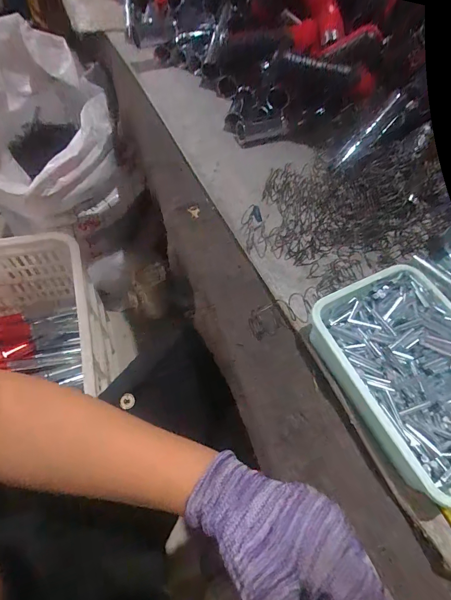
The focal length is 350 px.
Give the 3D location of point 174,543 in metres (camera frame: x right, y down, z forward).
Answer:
(-0.106, 0.504, 0.717)

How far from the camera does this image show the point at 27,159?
98.0 centimetres

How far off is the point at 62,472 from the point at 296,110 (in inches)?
18.53

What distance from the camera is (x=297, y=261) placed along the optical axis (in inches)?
14.38

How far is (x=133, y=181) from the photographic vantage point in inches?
29.66

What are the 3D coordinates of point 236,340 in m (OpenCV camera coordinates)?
(0.010, 0.037, 0.314)

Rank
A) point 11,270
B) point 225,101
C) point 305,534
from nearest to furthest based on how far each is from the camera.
point 305,534, point 225,101, point 11,270

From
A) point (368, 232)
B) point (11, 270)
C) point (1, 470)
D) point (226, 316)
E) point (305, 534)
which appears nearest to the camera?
point (305, 534)

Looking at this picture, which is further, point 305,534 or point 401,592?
point 401,592

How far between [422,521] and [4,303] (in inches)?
34.80

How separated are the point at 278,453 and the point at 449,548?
135mm

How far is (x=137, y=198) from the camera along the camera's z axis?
79.2 centimetres

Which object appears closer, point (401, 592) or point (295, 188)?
point (401, 592)

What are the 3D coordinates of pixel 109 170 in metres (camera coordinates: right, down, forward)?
(-0.229, -0.255, 0.683)

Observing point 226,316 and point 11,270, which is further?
point 11,270

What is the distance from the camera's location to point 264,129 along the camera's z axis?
1.453 feet

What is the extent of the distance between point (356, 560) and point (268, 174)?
363mm

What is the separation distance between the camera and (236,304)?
32.8 centimetres

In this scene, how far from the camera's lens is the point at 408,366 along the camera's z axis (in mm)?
278

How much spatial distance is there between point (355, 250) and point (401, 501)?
237 millimetres

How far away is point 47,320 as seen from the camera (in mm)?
812

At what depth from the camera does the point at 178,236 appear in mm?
388

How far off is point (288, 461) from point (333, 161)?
33.1cm
